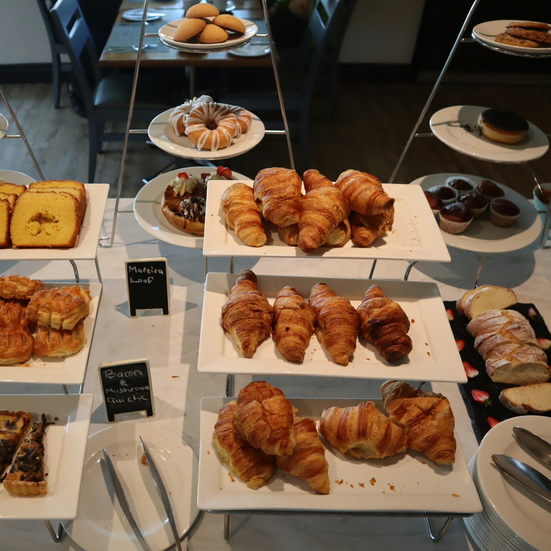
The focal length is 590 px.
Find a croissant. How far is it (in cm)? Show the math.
Location: (247, 314)
Opposite edges: (245, 270), (249, 357)
Span in pixels = √((249 - 245)² + (357 - 270)²) = 87 px
Real span ≈ 11.9 cm
Distance from the camera = focal length · real span / span in pixels = 590 · 11.9 / 87 = 80.7 cm
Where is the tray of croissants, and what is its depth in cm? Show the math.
Location: (333, 454)
Opposite edges: (201, 449), (465, 459)
Span in pixels = √((465 - 201)² + (459 - 449)²) = 264 px
Real span ≈ 33.7 cm
Distance from the camera = focal length · real span / span in pixels = 590 · 33.7 / 264 = 75.3 cm
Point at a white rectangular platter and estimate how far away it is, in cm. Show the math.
Location: (345, 479)
Opposite edges: (199, 467), (477, 491)
Span in pixels = √((477 - 199)² + (491 - 467)²) = 279 px
Real span ≈ 35.3 cm
Distance from the camera = focal length · real span / span in pixels = 590 · 35.3 / 279 = 74.6 cm
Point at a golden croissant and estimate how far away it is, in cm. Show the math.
Location: (362, 431)
Opposite edges: (320, 420), (405, 443)
Span in pixels = √((405 - 320)² + (443 - 420)²) = 88 px
Real span ≈ 11.4 cm
Distance from the camera = focal length · real span / span in pixels = 590 · 11.4 / 88 = 76.4 cm
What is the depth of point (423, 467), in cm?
76.7
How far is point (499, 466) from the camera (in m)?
0.770
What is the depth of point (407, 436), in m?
0.778
